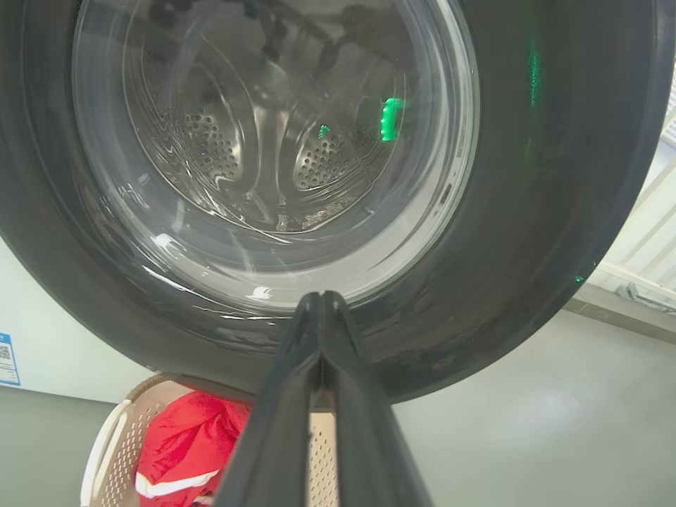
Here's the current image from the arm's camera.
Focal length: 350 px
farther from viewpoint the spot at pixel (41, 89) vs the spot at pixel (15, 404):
The spot at pixel (15, 404)
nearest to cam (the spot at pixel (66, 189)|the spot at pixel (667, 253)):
The spot at pixel (66, 189)
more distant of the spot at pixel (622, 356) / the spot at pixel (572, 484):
The spot at pixel (622, 356)
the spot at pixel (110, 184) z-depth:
29 centimetres
